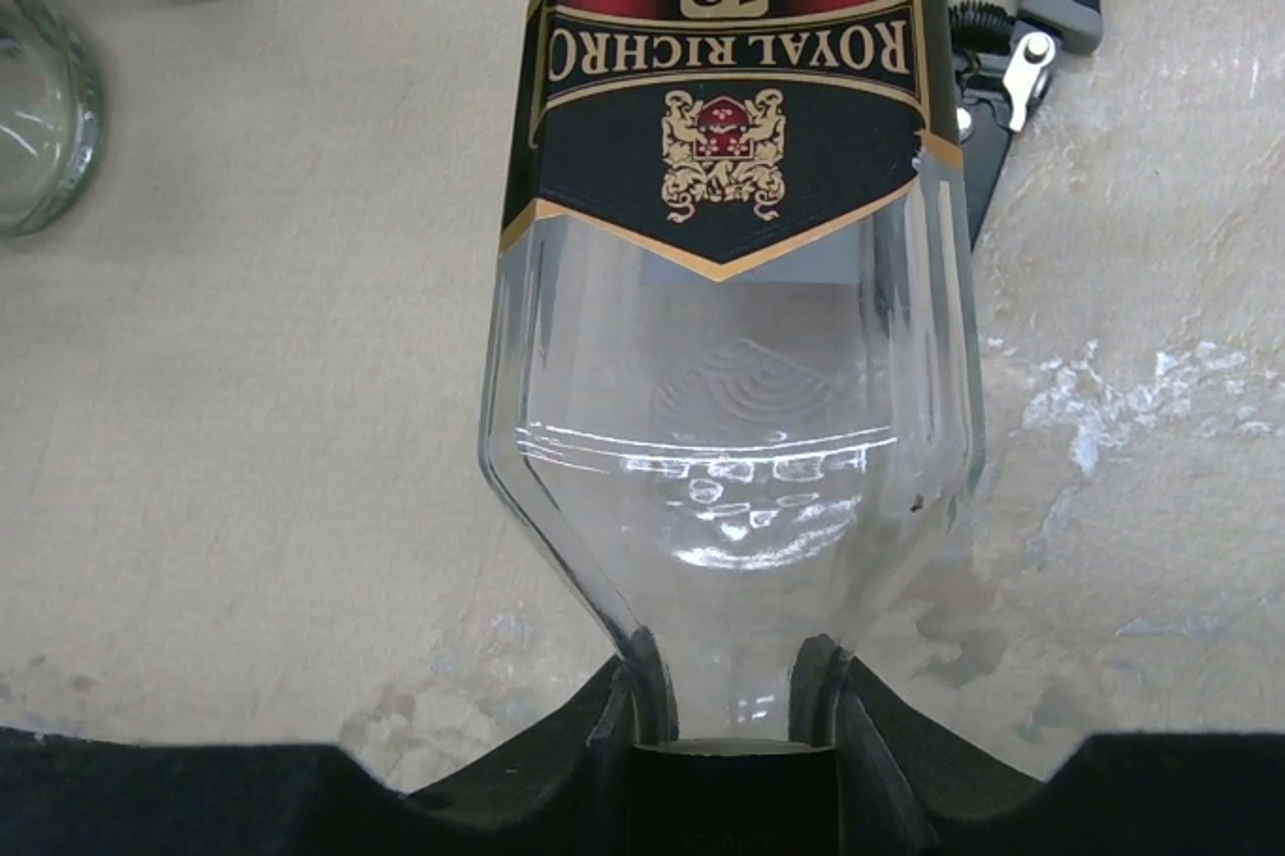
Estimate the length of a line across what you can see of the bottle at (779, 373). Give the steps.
True size: about 6.9 cm
Edges: (487, 373), (976, 373)
Size in the image = 976 - 487 = 489 px
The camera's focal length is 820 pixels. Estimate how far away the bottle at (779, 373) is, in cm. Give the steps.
Distance from the camera = focal length * true size / size in the image = 820 * 6.9 / 489 = 11.6 cm
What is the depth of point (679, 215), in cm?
10.7
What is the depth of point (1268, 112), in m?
0.186
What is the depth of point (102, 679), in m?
0.264
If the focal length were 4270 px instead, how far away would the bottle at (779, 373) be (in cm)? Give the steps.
Distance from the camera = focal length * true size / size in the image = 4270 * 6.9 / 489 = 60.3 cm
